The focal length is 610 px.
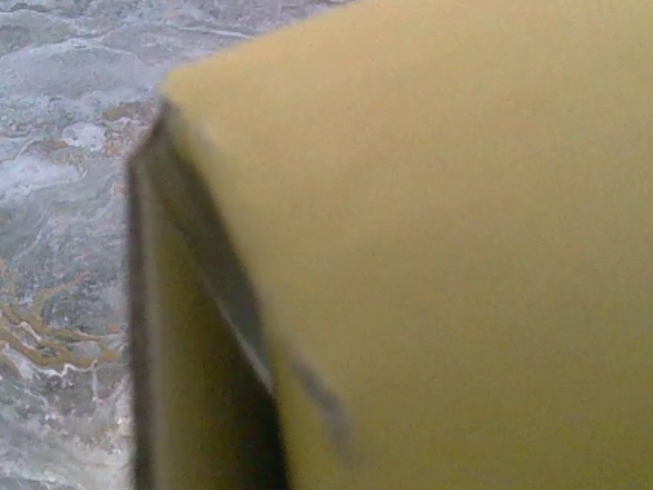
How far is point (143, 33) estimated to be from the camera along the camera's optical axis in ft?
0.921

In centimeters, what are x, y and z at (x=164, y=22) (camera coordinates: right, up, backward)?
(-7.8, 10.7, -28.8)

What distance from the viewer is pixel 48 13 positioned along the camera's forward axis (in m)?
0.255

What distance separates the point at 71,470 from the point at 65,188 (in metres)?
0.111

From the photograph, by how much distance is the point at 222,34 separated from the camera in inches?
12.08

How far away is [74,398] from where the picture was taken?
23.3 cm

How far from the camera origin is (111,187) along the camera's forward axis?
258 millimetres

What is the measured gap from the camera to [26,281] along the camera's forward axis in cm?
23.0

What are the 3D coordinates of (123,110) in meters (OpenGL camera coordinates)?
(-0.090, 0.060, -0.268)

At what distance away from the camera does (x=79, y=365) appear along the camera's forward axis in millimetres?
236

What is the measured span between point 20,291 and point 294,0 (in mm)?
217

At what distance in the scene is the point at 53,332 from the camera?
0.233 meters

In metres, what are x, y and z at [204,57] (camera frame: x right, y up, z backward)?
(-0.060, 0.092, -0.297)

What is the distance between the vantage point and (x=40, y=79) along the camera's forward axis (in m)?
0.248

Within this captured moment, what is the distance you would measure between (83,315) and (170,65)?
12.4 cm
